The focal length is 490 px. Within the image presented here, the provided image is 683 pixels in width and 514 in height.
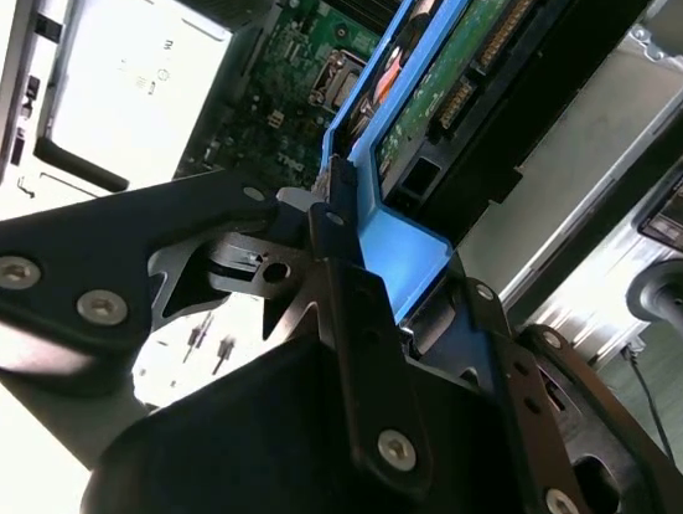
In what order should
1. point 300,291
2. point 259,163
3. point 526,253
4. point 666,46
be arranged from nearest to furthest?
1. point 300,291
2. point 666,46
3. point 526,253
4. point 259,163

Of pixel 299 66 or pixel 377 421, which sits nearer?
pixel 377 421

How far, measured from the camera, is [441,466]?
73 mm

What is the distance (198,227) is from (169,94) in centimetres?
22.2

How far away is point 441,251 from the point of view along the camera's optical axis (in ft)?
0.419

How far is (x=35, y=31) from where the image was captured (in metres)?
0.256

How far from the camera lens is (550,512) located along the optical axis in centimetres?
6.7

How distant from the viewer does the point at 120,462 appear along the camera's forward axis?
56 millimetres

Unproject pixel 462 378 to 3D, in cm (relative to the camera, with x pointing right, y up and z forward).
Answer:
(2.6, -2.6, 10.4)

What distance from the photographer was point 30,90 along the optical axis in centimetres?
27.3

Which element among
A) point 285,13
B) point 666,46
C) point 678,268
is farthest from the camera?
point 678,268

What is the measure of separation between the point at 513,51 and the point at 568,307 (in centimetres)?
51.2

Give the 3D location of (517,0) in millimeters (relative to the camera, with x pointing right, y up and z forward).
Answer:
(38, 55, 102)

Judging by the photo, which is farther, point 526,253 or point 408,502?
point 526,253

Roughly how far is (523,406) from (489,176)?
5.7 cm

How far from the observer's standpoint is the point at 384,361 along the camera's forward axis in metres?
0.078

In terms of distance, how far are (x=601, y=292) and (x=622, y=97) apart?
0.261 m

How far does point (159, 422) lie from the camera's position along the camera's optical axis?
6.1cm

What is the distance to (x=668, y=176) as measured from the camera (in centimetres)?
45.8

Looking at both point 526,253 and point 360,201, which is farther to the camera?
point 526,253

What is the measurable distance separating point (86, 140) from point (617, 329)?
0.574m

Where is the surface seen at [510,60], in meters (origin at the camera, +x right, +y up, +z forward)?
(0.036, 0.042, 0.104)

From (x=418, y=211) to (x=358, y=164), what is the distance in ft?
0.123
